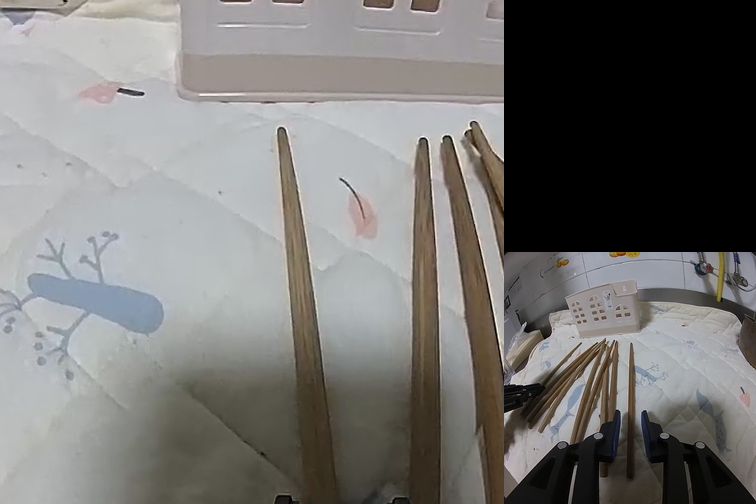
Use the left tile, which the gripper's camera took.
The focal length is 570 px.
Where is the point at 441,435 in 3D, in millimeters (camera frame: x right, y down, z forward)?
(48, 46, 134)

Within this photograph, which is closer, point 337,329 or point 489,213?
point 337,329

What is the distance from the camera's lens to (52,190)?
0.209 meters

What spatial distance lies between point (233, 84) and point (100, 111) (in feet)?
0.201

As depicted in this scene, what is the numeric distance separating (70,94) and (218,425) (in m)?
0.193

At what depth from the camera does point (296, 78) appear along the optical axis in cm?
25.9

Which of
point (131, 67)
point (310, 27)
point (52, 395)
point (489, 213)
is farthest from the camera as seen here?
point (131, 67)

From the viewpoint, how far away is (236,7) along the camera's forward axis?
236 mm

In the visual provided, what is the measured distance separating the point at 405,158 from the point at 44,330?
0.504 feet

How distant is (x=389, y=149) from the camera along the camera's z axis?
0.234 meters

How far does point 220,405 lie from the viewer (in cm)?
14.1

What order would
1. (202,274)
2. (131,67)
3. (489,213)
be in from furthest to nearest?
(131,67), (489,213), (202,274)

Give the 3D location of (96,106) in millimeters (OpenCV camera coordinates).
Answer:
(-73, -69, 255)

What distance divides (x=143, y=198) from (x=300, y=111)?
8.9 cm

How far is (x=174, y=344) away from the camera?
155 mm

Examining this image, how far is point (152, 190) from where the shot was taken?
0.208 meters

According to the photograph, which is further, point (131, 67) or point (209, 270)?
point (131, 67)

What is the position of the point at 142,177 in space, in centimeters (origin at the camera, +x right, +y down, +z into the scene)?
(-4.1, -2.9, 21.4)

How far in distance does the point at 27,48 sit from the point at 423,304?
0.257m

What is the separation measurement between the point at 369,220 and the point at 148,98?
124 mm

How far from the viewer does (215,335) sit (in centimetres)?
15.8

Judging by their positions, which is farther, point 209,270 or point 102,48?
point 102,48

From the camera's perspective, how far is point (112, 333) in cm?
15.8
